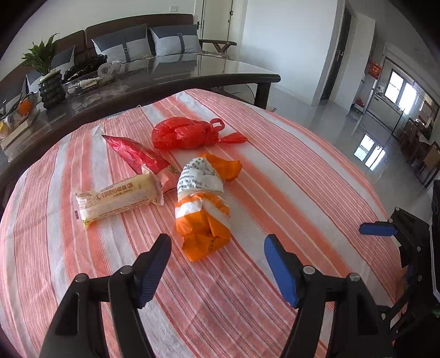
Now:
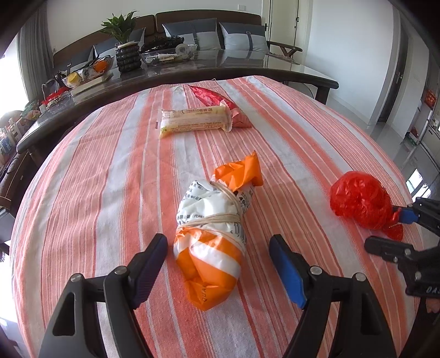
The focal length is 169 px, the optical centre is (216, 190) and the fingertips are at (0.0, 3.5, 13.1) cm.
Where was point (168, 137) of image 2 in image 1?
[94, 228]
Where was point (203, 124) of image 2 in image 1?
[127, 207]
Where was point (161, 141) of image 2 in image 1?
[88, 235]
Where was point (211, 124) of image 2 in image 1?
[137, 204]
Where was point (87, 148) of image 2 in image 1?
[22, 245]
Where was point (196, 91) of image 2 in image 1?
[112, 144]
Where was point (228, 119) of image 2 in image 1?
[156, 189]
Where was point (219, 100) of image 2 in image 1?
[140, 159]
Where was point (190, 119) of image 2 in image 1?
[110, 204]
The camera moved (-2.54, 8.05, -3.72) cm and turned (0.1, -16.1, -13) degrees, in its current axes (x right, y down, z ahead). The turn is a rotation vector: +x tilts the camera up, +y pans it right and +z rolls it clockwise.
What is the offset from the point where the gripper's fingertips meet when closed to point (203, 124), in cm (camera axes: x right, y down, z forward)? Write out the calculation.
Same point in image 1: (127, 207)
Lens distortion: noticeable, but triangulation still works here
With the camera's turn undone = (127, 207) rotated by (-0.1, 16.1, 13) degrees = (179, 192)
Disparity in y = 192 - 124 = 68 px
Pixels from centre = 192 - 190 = 2 px
Depth = (focal length * move down - pixels from centre * move ahead) / disparity = (169 * 8.05 - 2 * (-3.72)) / 68 = (1360.45 - (-7.44)) / 68 = 1367.89 / 68 = 20.1 cm
Right of the camera ≈ -1.7 cm
Down from the camera ≈ -8.2 cm
From the fingertips = (right, down, depth) - fingertips = (-1.7, -8.2, 20.1) - (0.0, 3.5, 13.1) = (-1.7, -11.7, 7.0) cm
Between the fingers? no
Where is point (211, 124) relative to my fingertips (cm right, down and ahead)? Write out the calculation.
Same point in image 1: (137, 204)
Lens distortion: small
With the camera's turn undone = (137, 204) rotated by (-0.1, 16.1, 13) degrees = (188, 192)
Disparity in y = 192 - 124 = 68 px
Pixels from centre = 192 - 190 = 2 px
Depth = (focal length * move down - pixels from centre * move ahead) / disparity = (169 * 8.05 - 2 * (-3.72)) / 68 = (1360.45 - (-7.44)) / 68 = 1367.89 / 68 = 20.1 cm
Right of the camera ≈ -0.6 cm
Down from the camera ≈ -8.2 cm
From the fingertips = (right, down, depth) - fingertips = (-0.6, -8.2, 20.1) - (0.0, 3.5, 13.1) = (-0.6, -11.7, 7.0) cm
Between the fingers? no
